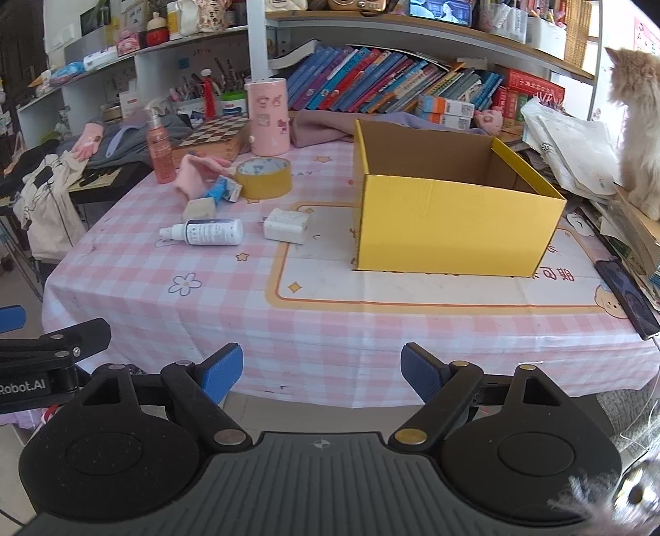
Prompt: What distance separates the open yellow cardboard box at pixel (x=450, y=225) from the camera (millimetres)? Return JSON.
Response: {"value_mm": 296}

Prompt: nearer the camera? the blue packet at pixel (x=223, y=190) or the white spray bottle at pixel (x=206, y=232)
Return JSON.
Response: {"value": "white spray bottle"}

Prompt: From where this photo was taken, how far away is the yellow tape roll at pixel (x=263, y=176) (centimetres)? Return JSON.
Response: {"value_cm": 44.7}

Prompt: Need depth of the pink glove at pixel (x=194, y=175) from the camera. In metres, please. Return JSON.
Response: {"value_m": 0.442}

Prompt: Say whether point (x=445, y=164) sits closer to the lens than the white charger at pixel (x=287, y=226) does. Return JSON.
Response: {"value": false}

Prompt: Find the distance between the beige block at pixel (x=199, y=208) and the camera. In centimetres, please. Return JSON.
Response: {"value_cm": 40.2}

